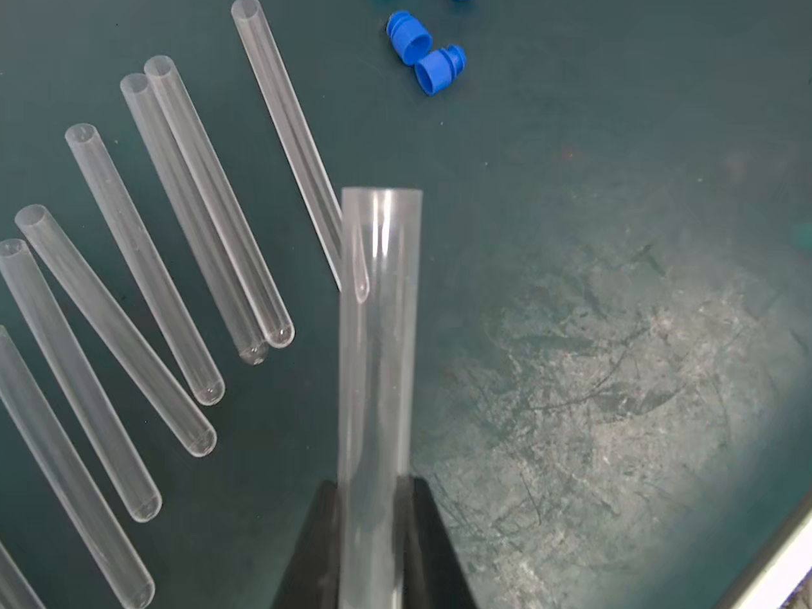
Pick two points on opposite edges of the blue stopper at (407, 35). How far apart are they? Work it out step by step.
Real span ~ 2.4 cm
Edge pixels: (392, 15), (423, 57)
Apparent span = sqrt((423 - 392)**2 + (57 - 15)**2) = 52 px
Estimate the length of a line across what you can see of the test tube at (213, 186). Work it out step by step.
Real span ~ 15.8 cm
Edge pixels: (154, 56), (286, 345)
Apparent span = sqrt((286 - 154)**2 + (345 - 56)**2) = 318 px
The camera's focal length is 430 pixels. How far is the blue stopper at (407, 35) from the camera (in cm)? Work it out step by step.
Distance from the camera = focal length * real span / apparent span = 430 * 2.4 / 52 = 19.8 cm
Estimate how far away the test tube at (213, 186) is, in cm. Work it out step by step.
Distance from the camera = focal length * real span / apparent span = 430 * 15.8 / 318 = 21.4 cm
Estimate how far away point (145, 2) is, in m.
0.23
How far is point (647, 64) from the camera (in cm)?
18.7
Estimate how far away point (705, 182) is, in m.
0.18
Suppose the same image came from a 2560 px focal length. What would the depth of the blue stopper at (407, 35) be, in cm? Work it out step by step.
Distance from the camera = focal length * real span / apparent span = 2560 * 2.4 / 52 = 118.2 cm
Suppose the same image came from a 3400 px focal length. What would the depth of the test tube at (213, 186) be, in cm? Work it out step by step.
Distance from the camera = focal length * real span / apparent span = 3400 * 15.8 / 318 = 168.9 cm
